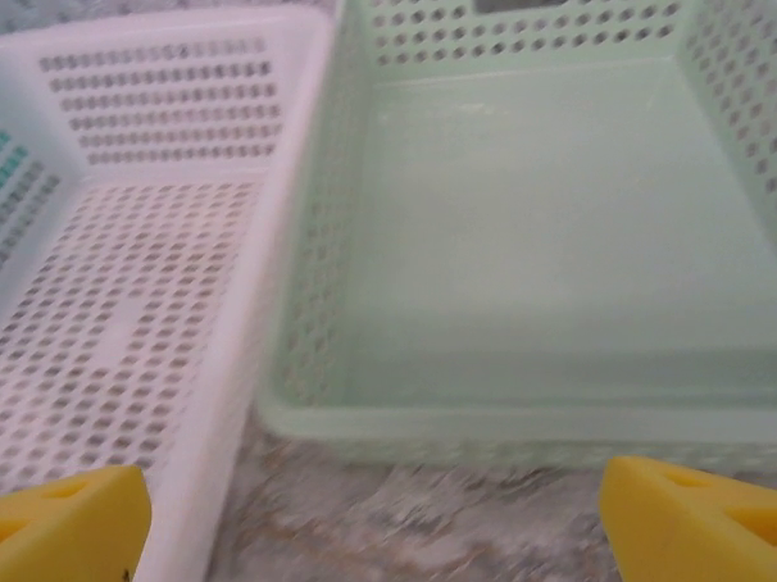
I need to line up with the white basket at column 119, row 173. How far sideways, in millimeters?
left: 194 mm

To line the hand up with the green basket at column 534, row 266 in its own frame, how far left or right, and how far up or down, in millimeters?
right: 94 mm, down: 35 mm

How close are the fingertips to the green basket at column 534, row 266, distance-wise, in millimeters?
about 221 mm

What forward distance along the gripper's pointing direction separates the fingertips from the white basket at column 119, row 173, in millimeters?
about 323 mm

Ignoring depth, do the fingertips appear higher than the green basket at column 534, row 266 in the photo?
no

